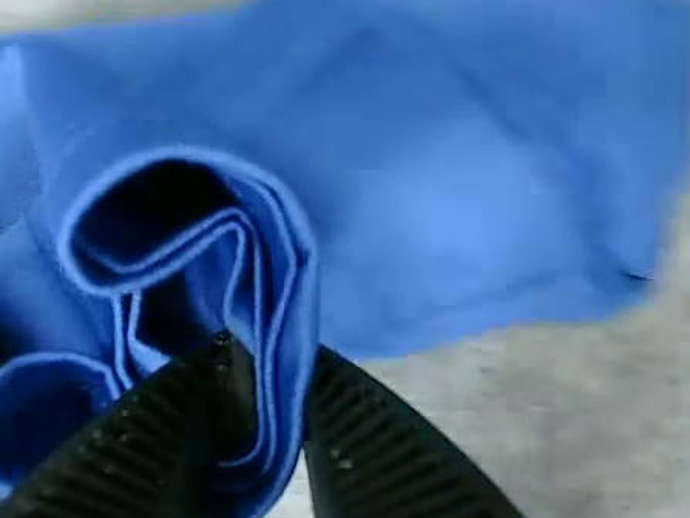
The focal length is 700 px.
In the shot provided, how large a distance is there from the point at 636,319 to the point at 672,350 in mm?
17

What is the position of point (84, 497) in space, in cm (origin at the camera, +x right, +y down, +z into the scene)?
(-3.2, 2.9, 8.5)

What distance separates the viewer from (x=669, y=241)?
21.9cm

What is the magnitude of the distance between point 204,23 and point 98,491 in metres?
0.121

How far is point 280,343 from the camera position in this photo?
4.72 inches

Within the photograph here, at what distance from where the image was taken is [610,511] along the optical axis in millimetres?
258

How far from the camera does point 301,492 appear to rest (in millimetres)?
245

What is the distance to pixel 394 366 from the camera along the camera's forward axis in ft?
0.752

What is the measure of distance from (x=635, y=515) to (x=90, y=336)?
0.666 feet

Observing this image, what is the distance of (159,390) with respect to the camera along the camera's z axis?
0.346 feet

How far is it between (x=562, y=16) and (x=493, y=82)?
0.023m

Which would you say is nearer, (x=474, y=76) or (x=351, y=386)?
(x=351, y=386)

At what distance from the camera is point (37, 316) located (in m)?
0.154

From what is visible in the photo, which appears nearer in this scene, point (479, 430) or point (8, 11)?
point (8, 11)

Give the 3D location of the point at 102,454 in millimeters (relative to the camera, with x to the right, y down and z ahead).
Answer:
(-32, 26, 92)

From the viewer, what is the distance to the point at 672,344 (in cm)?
23.3

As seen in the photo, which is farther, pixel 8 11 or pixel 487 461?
pixel 487 461

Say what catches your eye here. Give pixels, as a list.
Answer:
- blue shirt (432, 198)
